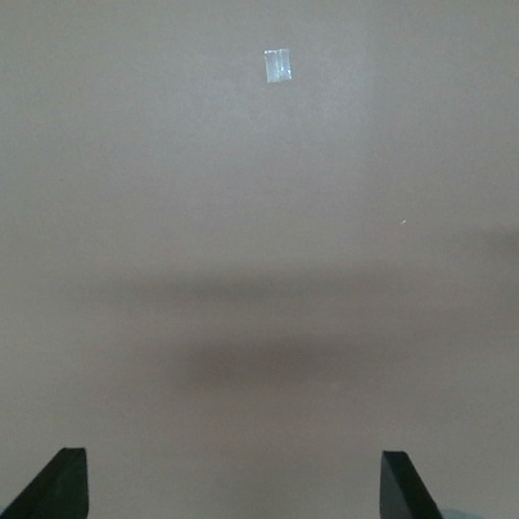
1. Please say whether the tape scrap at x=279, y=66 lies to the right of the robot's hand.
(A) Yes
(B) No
(A)
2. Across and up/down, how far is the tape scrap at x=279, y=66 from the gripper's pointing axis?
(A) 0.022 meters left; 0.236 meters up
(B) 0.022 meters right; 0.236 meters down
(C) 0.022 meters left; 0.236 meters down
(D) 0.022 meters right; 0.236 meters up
(D)
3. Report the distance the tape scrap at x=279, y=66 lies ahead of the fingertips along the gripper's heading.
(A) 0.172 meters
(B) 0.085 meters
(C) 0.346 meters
(C)
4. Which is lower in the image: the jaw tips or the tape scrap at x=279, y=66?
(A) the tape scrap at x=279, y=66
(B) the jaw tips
(B)
